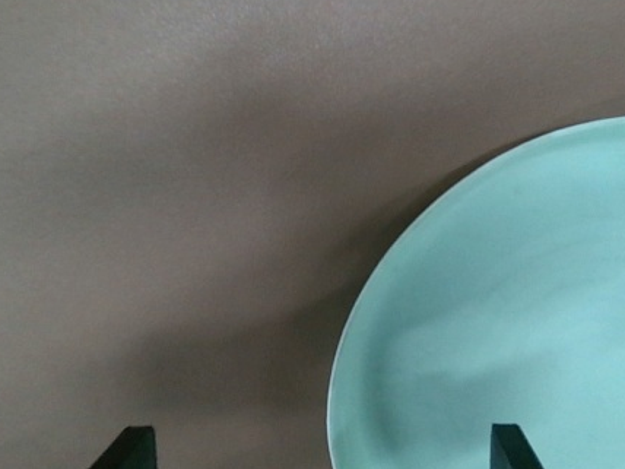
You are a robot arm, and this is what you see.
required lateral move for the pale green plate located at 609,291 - right
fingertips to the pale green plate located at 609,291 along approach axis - 2.5 centimetres
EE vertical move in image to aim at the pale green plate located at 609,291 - up
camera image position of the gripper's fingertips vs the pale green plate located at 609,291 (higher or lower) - lower
